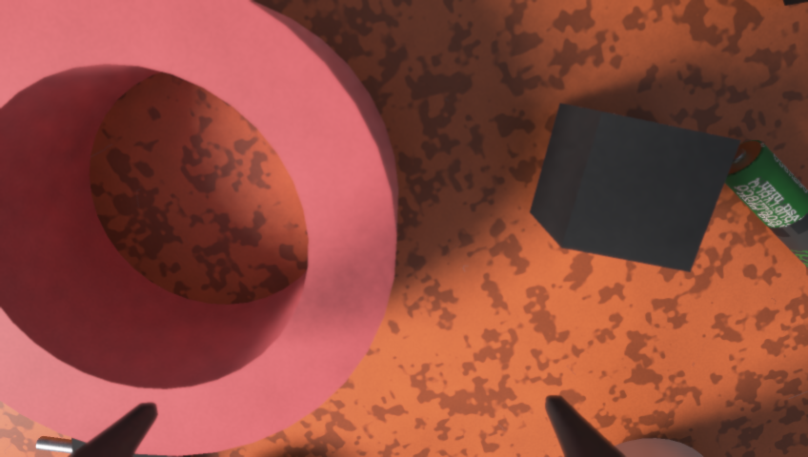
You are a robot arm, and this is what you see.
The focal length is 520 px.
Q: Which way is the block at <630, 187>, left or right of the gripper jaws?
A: right
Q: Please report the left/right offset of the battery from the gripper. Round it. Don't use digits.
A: twelve centimetres to the right
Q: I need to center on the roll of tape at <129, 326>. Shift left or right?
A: left
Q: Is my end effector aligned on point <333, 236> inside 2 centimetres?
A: nope
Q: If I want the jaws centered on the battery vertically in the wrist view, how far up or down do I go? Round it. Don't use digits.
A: three centimetres up
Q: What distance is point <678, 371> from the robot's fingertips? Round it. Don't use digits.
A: thirteen centimetres
